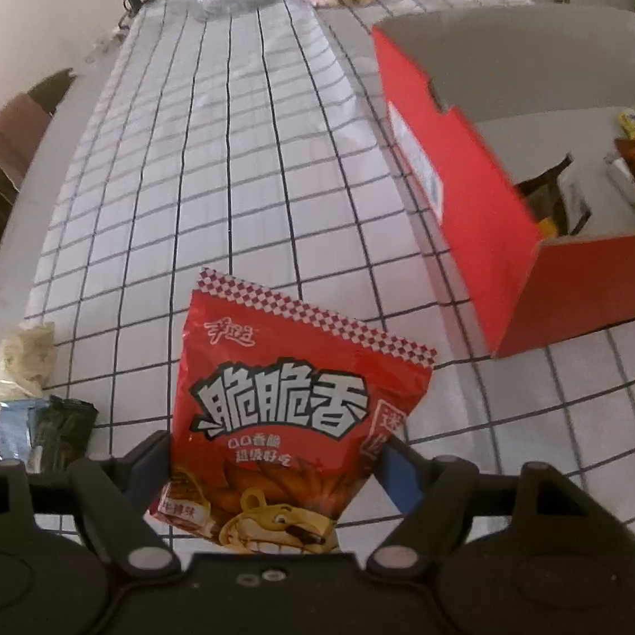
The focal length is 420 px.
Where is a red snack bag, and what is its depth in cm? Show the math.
Position in the image: (291, 398)
Opposite edges: (177, 392), (374, 464)
Span in pixels = sqrt((374 - 177)^2 + (464 - 392)^2) = 210 px
Real span ≈ 6.4 cm
Distance = focal length * real span / span in pixels = 420 * 6.4 / 210 = 12.8 cm
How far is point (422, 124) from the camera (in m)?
0.20
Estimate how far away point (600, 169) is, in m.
0.23
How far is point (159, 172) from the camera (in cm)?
37.1
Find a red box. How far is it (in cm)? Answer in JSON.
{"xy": [490, 94], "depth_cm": 25.9}
